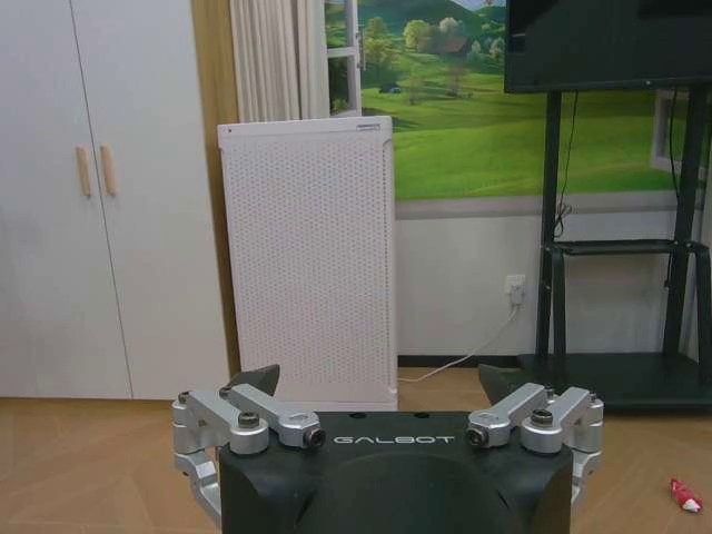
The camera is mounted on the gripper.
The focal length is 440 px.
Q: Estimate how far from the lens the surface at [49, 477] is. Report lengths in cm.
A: About 138 cm.
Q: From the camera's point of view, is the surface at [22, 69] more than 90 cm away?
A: Yes.
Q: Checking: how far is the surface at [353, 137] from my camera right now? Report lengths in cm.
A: About 135 cm.
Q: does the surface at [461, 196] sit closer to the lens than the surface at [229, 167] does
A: No.
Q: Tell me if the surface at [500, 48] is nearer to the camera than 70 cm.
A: No.
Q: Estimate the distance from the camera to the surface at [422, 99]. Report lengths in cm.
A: About 179 cm.
